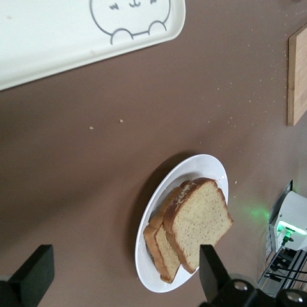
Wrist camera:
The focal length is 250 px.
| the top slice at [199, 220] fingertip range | 21.7cm |
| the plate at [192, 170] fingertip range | 23.8cm |
